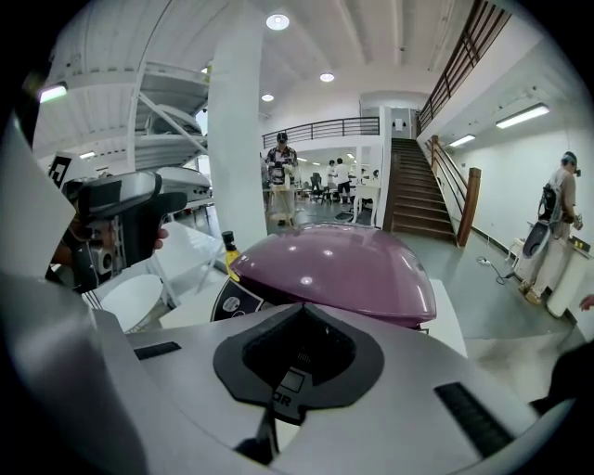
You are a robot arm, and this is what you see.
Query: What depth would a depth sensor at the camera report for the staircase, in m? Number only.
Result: 2.39
